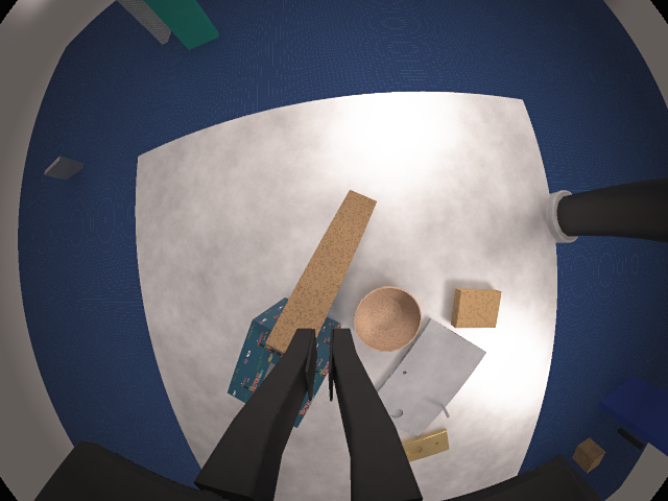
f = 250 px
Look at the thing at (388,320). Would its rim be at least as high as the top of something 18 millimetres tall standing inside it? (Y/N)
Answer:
Y
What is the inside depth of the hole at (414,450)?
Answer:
5 millimetres
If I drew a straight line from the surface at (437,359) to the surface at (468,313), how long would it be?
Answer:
82 millimetres
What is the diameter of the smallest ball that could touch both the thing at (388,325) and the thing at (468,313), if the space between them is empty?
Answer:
57 millimetres
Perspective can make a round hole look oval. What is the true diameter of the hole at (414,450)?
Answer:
28 millimetres
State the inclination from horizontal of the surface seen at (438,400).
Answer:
2 deg
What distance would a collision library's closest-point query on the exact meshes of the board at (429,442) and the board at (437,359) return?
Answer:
10 millimetres
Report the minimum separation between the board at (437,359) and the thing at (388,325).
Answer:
21 millimetres
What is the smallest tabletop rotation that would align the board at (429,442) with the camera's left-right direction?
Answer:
18 deg
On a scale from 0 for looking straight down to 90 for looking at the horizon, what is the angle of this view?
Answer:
5 deg
